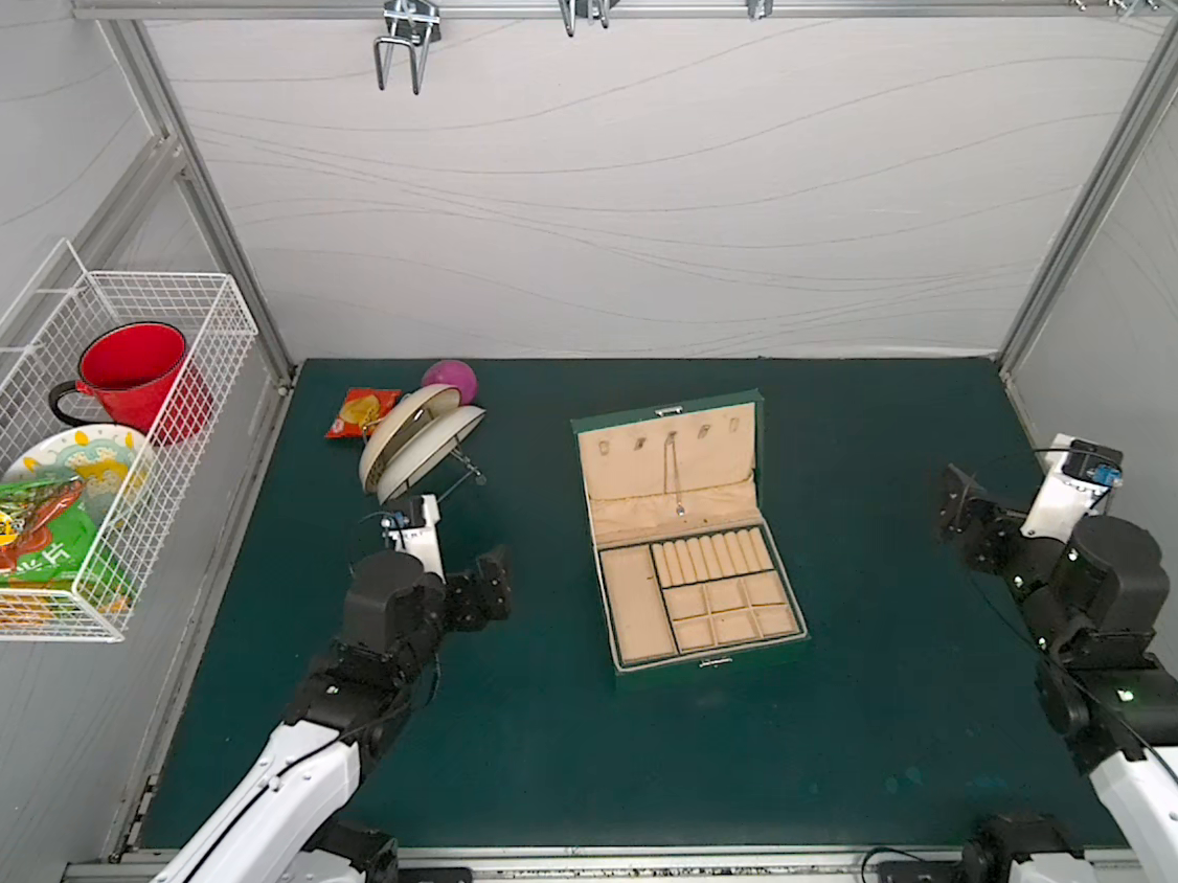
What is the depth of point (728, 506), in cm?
97.7
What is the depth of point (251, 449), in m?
1.184
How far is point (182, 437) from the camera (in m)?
0.684
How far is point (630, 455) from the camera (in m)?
0.927
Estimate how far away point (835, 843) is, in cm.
80.3
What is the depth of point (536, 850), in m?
0.801
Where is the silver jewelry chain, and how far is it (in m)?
(681, 514), 0.965 m
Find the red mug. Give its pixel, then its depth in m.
(142, 378), 0.666 m
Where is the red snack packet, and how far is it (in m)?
(361, 410), 1.148 m
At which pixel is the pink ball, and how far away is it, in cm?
(455, 374), 114.5 cm
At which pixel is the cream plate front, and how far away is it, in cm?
(454, 431), 91.4 cm
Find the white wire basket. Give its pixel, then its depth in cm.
(139, 370), 67.3 cm
